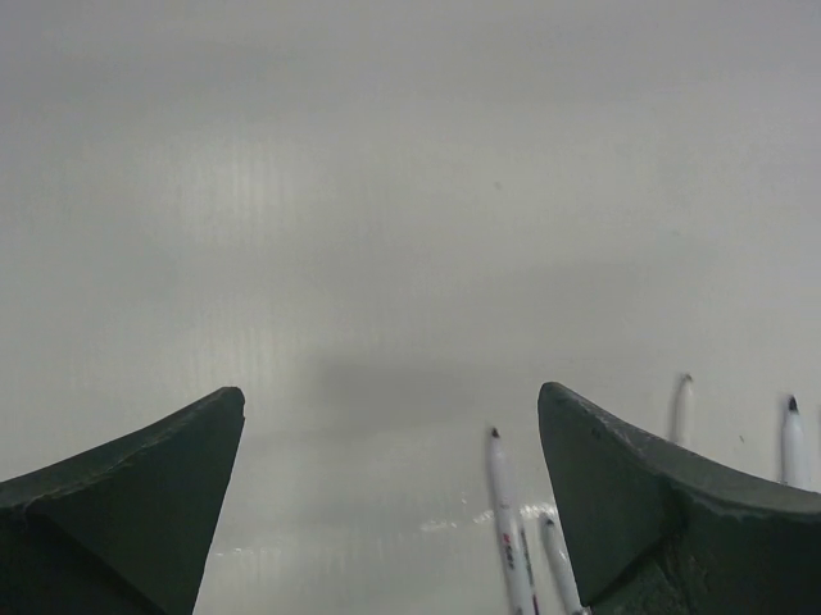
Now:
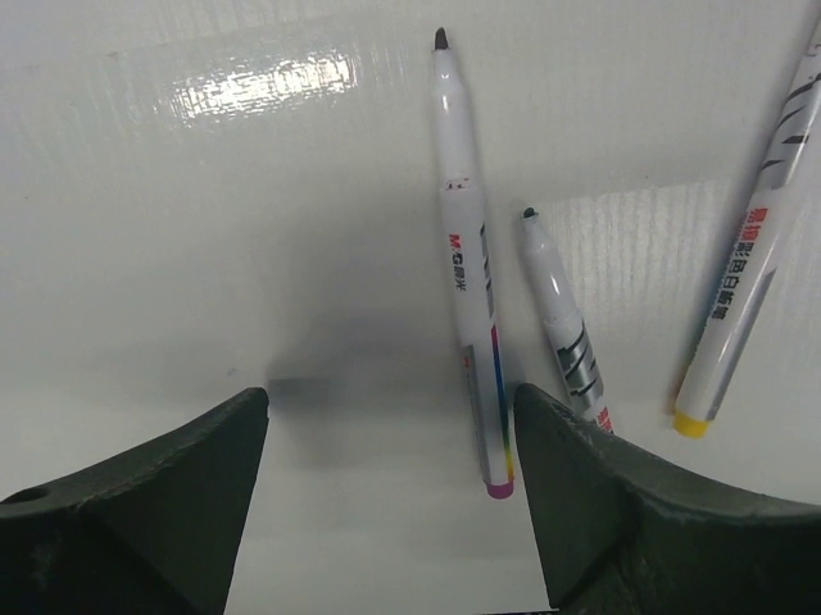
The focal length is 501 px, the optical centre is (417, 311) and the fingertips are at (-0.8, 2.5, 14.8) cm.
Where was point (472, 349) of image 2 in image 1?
[521, 611]
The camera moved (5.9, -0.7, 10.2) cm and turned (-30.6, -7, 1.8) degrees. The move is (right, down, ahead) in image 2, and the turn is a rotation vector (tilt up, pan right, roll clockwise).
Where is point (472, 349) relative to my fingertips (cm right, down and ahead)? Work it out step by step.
Match in image 1: (521, 611)
Lens distortion: small
Corrected for the turn = (521, 611) rotated by (30.6, 7, -1.8) degrees = (572, 314)
Parallax in x = 572 - 472 = 100 px
Pixels from centre = 572 - 417 = 155 px
Depth = (focal length · move right - pixels from centre · move ahead) / parallax = (501 · 5.9 - 155 · 10.2) / 100 = (2955.9 - 1581) / 100 = 1374.9 / 100 = 13.7 cm
Right of the camera = (x - centre x) · depth / focal length = (472 - 417) · 13.7 / 501 = 1.5 cm
Down from the camera = (y - centre y) · depth / focal length = (349 - 311) · 13.7 / 501 = 1.0 cm
Offset = (right, down, depth) - fingertips = (1.5, 1.0, 13.7) - (-0.8, 2.5, 14.8) = (2.3, -1.5, -1.1) cm
Would the fingertips close on that exact spot? maybe
